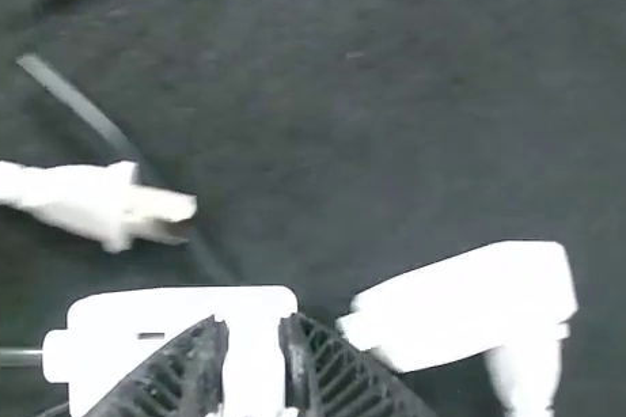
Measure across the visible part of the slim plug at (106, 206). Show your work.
Real span ~ 5.0 cm
Edges: (4, 205), (195, 207)
Span in the image = sqrt((195 - 4)**2 + (207 - 205)**2) = 191 px
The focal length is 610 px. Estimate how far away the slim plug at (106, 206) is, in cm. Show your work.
Depth = focal length * real span / span in the image = 610 * 5.0 / 191 = 16.0 cm
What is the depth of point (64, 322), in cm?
16.2
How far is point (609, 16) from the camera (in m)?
0.19
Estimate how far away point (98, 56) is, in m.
0.16
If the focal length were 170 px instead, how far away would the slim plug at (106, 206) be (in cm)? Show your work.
Depth = focal length * real span / span in the image = 170 * 5.0 / 191 = 4.5 cm
